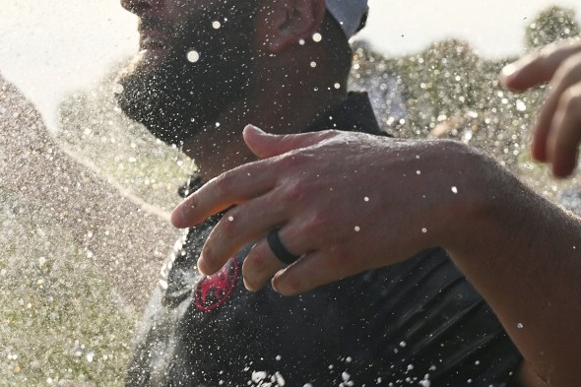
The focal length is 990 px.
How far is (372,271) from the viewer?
83.6 inches

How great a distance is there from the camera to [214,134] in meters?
2.85

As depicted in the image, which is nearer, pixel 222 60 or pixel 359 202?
pixel 359 202

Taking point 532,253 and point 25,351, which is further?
point 25,351

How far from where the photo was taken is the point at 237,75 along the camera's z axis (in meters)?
2.86

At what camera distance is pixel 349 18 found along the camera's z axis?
308 centimetres

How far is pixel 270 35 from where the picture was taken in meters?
2.92

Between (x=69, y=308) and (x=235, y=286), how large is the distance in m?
2.01

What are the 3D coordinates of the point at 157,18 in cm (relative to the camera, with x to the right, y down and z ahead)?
(-40, -53, 293)

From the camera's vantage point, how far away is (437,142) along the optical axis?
1.60 metres

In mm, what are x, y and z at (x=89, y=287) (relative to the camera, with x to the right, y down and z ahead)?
(-758, 353, 3706)

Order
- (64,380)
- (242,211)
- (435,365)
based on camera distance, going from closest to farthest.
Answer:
(242,211) → (435,365) → (64,380)

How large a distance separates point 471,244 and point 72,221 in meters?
2.15

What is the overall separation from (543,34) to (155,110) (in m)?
3.95

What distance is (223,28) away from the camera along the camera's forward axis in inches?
116

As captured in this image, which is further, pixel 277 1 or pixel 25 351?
pixel 25 351

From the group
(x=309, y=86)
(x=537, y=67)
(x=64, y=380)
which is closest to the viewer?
(x=537, y=67)

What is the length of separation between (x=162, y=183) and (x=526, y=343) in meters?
2.86

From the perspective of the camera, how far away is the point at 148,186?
4.36 m

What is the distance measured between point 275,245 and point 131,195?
194cm

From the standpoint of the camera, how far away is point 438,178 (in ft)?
5.04

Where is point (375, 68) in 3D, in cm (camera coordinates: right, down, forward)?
(55, -80, 638)

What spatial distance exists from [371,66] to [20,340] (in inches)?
117
